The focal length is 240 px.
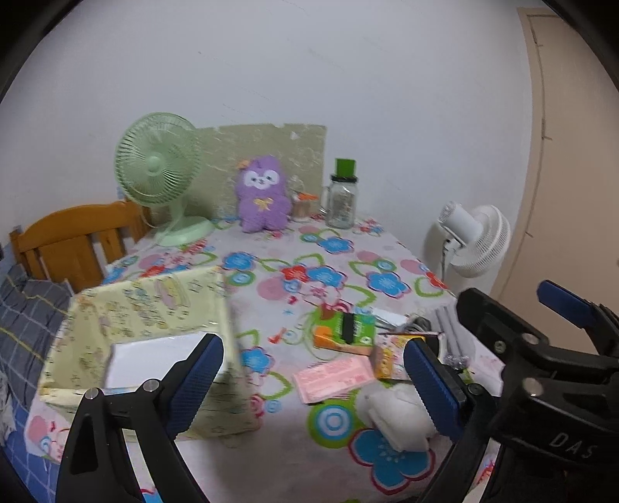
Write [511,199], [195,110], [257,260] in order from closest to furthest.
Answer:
[257,260] < [195,110] < [511,199]

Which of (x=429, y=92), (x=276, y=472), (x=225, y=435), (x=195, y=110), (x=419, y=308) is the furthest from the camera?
(x=429, y=92)

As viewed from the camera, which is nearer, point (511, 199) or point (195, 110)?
point (195, 110)

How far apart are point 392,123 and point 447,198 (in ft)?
1.229

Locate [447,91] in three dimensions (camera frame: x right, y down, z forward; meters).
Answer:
(0.498, -0.656, 0.576)

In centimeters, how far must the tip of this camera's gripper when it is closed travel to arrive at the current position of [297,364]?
15.2

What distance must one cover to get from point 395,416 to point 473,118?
103.9 cm

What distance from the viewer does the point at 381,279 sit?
426mm

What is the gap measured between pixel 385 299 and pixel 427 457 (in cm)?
25.8

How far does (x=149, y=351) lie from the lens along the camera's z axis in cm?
23.8

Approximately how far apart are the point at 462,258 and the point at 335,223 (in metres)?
0.476

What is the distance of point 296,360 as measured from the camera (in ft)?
0.877

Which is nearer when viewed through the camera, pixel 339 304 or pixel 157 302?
pixel 157 302

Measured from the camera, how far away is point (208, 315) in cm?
27.2

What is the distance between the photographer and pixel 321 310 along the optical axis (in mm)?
346

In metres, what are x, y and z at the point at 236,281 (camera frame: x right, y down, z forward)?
(-0.131, 0.020, 0.403)

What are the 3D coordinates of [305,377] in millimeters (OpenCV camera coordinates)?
(-6, 116, 238)

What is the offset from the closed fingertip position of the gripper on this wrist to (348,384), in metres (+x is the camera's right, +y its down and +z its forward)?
(0.039, 0.086, 0.099)

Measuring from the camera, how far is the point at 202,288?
0.834 ft

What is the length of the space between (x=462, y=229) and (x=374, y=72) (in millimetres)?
589

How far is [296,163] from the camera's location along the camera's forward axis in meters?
0.660

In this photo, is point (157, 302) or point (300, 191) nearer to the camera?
point (157, 302)

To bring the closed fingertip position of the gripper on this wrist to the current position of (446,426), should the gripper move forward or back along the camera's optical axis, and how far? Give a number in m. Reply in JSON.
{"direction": "back", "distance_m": 0.070}

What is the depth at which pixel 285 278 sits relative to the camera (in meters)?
0.418

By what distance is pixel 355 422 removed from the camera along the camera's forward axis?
0.650ft

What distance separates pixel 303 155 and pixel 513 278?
119.1 centimetres

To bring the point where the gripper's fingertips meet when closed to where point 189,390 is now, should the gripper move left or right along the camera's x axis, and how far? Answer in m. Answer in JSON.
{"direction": "left", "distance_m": 0.046}
